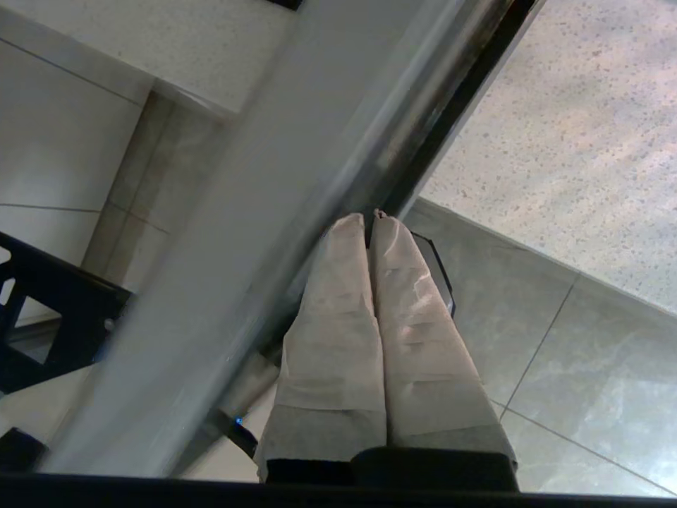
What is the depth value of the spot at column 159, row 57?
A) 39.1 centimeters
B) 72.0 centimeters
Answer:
A)
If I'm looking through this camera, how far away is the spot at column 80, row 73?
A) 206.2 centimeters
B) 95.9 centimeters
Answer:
B)
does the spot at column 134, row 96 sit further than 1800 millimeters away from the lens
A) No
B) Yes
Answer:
A)
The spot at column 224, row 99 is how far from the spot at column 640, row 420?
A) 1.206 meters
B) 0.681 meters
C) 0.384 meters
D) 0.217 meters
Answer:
A)
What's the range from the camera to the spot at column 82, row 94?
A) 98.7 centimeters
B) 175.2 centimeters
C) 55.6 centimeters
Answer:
A)
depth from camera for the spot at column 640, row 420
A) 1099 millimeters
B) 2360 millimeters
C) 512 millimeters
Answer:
A)
